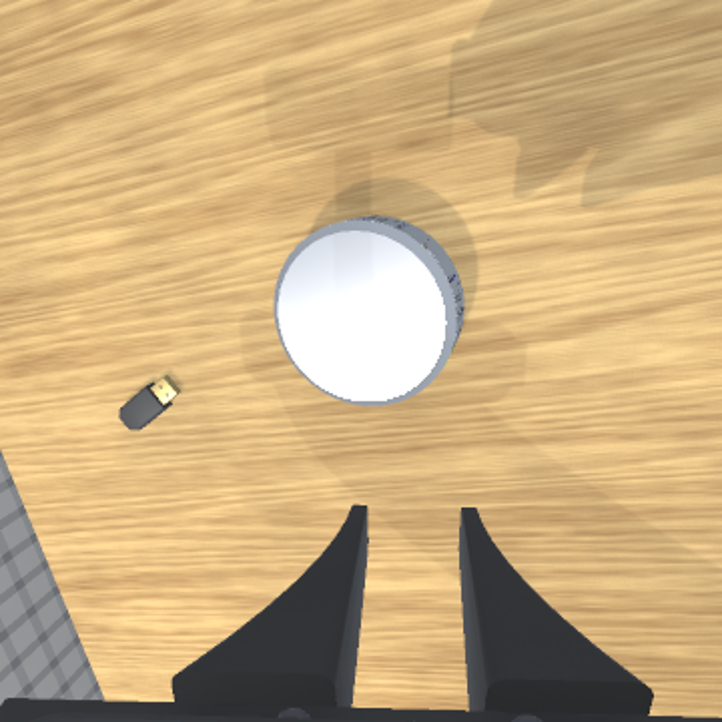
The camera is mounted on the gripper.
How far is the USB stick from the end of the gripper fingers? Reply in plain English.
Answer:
approx 231 mm
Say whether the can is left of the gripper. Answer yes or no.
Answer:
Yes.
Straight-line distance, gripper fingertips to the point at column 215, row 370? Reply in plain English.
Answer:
It's 206 mm.
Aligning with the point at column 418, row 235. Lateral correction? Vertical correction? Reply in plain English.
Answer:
That's 0 mm right and 49 mm up.
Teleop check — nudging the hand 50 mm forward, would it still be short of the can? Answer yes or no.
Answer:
Yes.
